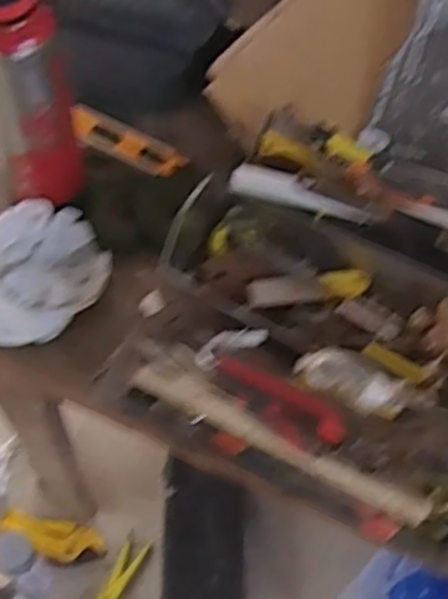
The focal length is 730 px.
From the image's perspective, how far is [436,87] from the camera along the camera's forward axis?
0.879 metres

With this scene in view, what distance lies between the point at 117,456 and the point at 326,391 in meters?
0.965

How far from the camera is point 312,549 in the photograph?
1385mm

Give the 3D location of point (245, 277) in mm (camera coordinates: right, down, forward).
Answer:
(23, -23, 775)

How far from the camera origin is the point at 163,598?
1.360 m

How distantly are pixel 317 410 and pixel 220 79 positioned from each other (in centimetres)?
45.2

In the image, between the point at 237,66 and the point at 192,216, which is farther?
the point at 237,66

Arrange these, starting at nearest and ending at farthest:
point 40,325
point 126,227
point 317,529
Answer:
point 40,325
point 126,227
point 317,529

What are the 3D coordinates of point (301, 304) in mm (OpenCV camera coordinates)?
(83, 6, 772)

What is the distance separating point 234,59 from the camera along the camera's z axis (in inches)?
35.30

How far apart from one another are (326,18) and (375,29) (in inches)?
2.42

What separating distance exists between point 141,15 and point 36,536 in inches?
39.97

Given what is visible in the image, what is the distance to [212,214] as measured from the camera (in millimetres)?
806

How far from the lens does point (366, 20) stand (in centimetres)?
90.8

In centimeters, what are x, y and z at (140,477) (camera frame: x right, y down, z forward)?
(-17.6, 37.3, 150.8)

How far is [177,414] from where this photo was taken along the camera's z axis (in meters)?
0.704

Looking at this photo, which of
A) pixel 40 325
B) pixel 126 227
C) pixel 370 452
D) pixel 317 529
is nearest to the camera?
pixel 370 452

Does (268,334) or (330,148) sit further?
(330,148)

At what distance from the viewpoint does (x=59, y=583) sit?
4.728 feet

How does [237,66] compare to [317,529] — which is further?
[317,529]

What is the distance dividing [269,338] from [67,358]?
23.8 cm

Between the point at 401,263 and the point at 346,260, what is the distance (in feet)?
0.231

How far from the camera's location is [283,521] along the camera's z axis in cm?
140.1
